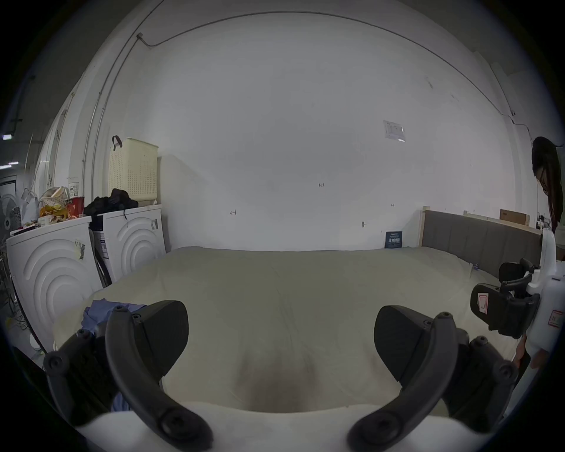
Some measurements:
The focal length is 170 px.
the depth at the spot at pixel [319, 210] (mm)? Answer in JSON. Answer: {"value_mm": 1175}
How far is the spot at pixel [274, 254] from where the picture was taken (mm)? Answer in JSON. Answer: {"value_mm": 1086}
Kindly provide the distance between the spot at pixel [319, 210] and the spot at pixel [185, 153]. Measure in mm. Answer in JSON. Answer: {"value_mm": 1160}
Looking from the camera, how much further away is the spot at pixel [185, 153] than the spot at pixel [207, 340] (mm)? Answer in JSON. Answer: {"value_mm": 779}
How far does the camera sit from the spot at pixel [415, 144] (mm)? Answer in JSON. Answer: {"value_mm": 1048}
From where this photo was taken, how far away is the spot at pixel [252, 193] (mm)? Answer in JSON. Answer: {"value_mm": 1170}
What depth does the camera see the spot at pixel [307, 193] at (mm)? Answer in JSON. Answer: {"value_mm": 1159}
